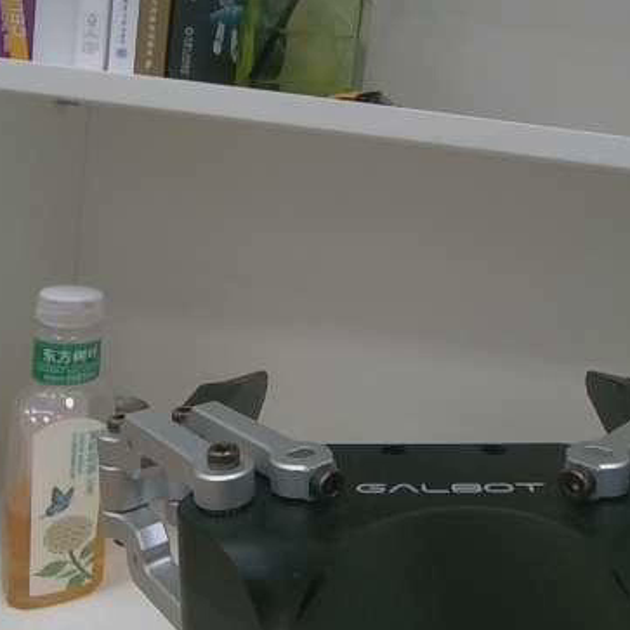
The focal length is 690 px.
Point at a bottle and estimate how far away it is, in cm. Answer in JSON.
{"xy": [52, 552], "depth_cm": 43.7}
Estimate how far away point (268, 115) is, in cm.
40.3
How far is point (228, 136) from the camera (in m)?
0.64
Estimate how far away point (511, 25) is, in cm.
62.2
